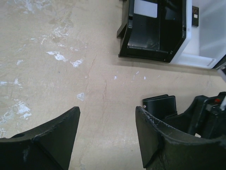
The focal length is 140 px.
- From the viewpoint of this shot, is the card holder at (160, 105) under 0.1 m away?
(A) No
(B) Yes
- (A) No
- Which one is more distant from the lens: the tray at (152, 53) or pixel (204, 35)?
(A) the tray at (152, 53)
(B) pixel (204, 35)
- (B) pixel (204, 35)
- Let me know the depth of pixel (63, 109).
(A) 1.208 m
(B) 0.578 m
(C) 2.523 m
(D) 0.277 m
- (D) 0.277 m
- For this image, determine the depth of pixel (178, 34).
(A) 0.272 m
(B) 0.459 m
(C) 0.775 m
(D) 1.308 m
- (A) 0.272 m
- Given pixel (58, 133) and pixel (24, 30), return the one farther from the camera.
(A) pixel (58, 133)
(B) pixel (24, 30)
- (B) pixel (24, 30)
